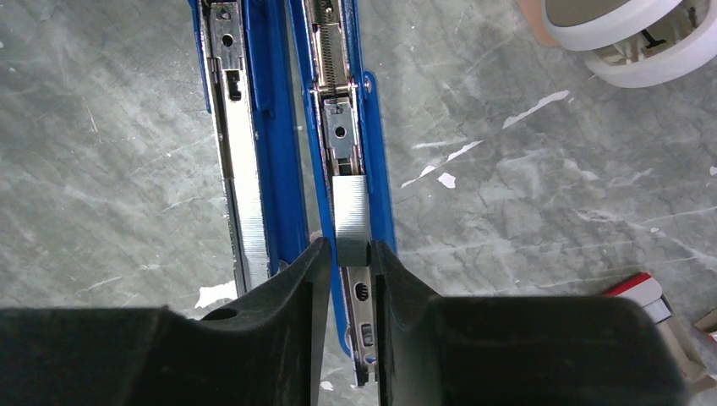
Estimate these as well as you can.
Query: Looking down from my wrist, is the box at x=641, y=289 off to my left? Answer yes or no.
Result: no
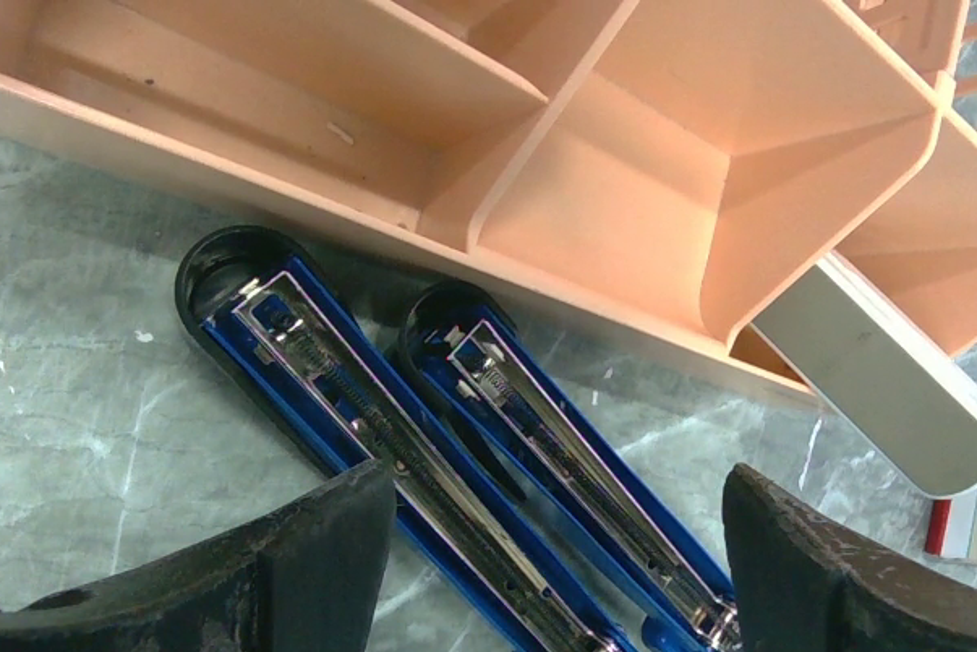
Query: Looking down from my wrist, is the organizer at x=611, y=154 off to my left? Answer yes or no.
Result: no
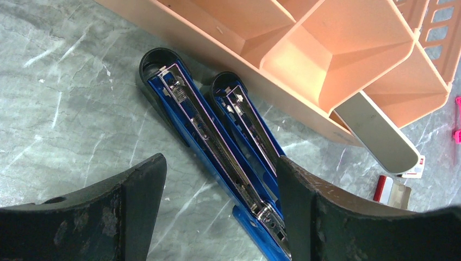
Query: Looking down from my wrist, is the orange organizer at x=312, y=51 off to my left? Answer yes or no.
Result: no
